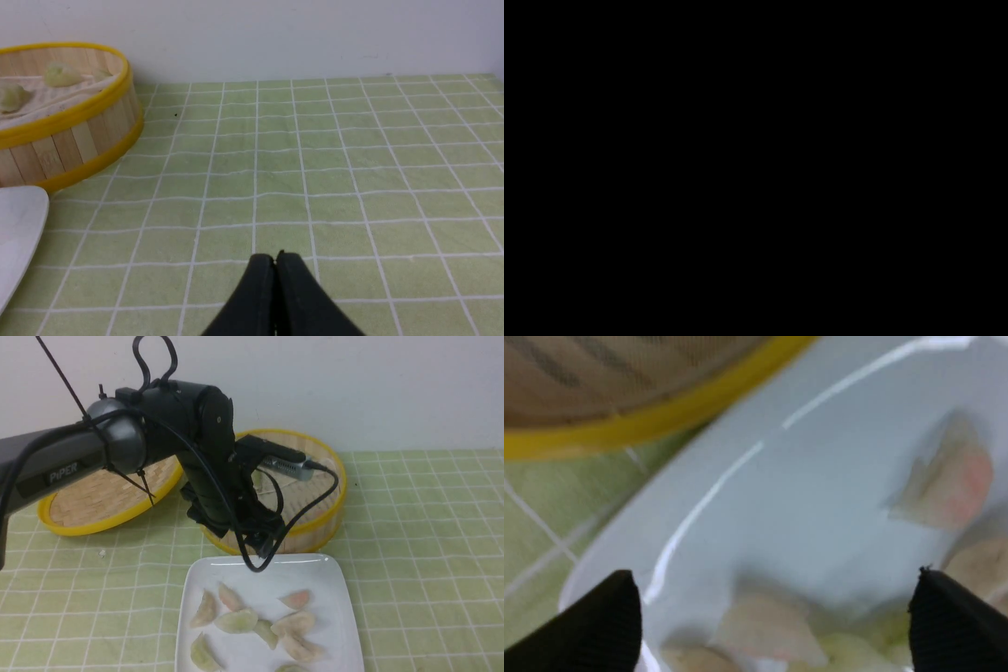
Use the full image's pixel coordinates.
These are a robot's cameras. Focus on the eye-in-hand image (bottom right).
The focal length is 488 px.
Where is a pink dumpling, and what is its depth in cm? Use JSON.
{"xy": [954, 487], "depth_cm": 20.0}
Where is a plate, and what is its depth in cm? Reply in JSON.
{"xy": [829, 500], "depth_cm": 19.4}
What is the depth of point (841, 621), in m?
0.207
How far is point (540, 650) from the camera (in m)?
0.080
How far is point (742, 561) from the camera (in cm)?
19.7
